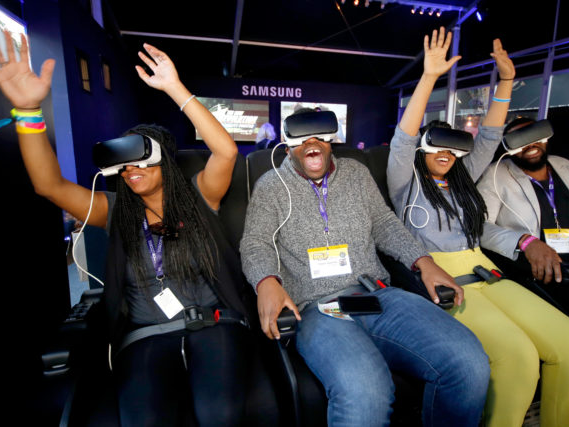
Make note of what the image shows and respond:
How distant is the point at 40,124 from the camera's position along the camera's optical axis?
1.25 meters

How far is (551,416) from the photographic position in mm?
1268

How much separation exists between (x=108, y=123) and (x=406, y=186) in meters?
4.96

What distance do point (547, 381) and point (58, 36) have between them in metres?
4.60

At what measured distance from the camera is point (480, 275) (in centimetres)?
157

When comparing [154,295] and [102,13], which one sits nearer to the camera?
[154,295]

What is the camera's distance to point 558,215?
192 centimetres

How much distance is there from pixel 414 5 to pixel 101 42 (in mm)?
5460

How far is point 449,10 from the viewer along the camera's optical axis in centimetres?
646

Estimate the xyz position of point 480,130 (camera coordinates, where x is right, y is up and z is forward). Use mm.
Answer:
(1151, 487, 1924)

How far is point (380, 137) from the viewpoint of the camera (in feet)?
35.5

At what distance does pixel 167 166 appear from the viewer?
1500 millimetres

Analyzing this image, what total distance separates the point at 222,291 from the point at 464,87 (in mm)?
8125

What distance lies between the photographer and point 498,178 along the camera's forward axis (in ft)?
6.43

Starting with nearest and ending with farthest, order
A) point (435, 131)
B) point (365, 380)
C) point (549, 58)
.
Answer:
point (365, 380) < point (435, 131) < point (549, 58)

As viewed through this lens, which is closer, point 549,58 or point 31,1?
point 31,1

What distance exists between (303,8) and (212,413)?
7457 millimetres

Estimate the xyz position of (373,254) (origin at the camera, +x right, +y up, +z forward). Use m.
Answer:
(0.43, -0.20, 1.58)

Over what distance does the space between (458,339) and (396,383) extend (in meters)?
0.28

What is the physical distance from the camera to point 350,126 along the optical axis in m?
10.4

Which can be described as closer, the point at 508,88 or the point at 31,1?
the point at 508,88

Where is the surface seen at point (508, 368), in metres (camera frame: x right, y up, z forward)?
(0.82, -0.57, 1.20)

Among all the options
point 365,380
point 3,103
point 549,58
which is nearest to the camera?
point 365,380
